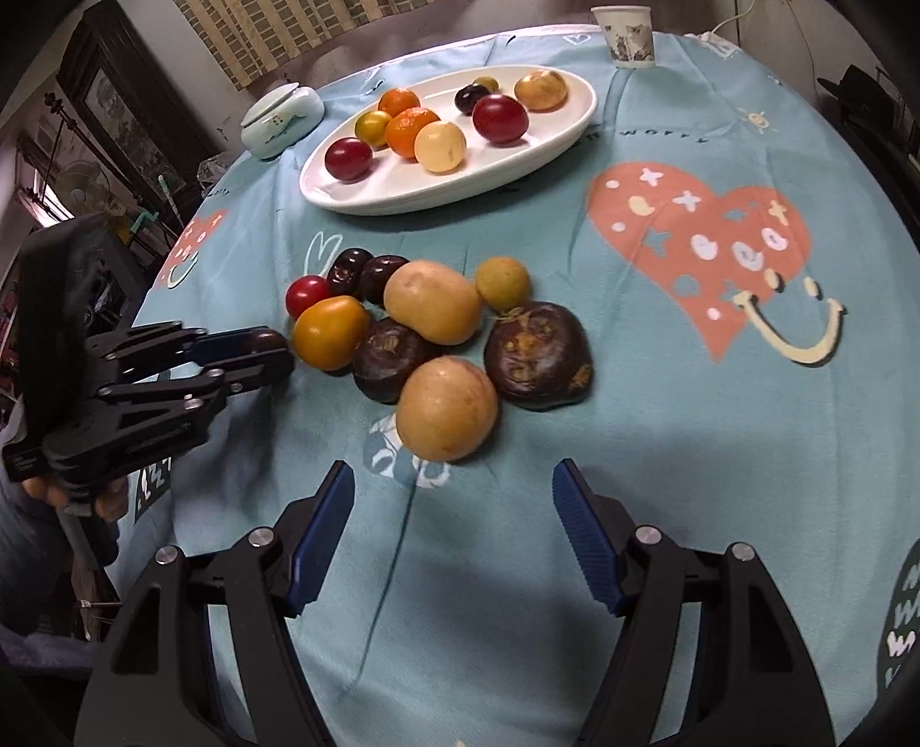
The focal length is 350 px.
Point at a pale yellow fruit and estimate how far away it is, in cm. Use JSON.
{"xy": [448, 400], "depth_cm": 12.2}
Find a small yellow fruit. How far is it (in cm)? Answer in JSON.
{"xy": [503, 281], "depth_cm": 15.2}
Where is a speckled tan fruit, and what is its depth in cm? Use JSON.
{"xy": [426, 296], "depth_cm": 14.4}
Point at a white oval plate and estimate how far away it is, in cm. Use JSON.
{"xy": [516, 159], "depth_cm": 16.3}
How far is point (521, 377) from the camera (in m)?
0.132
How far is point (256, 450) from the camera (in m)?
0.184
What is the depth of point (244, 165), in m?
0.429
